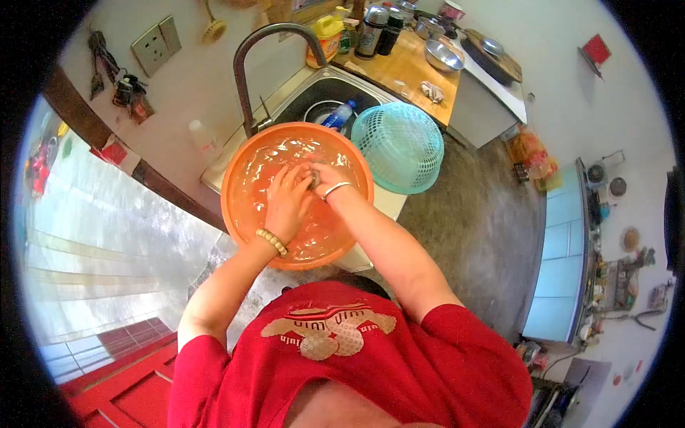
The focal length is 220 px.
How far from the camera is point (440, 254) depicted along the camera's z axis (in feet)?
4.898

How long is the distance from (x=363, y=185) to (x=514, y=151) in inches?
91.61

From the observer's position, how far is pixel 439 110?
798 mm

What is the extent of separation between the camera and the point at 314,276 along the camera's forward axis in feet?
4.089

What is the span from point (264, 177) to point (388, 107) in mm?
433

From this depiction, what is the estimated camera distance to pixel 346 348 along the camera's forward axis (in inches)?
8.88

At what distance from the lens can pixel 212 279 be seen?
0.296m

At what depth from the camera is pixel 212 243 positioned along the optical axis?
1.122 meters

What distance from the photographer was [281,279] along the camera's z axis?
1.204 metres

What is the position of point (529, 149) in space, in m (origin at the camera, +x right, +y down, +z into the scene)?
(2.117, -0.847, 1.812)

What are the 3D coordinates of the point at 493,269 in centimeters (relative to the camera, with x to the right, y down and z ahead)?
(122.8, 40.8, 153.3)

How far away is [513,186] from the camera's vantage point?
1.809m

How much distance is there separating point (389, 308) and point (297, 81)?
0.805 meters

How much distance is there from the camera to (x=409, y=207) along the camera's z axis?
153.4cm

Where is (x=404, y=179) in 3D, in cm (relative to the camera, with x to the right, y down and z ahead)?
(17.4, -13.1, 66.0)
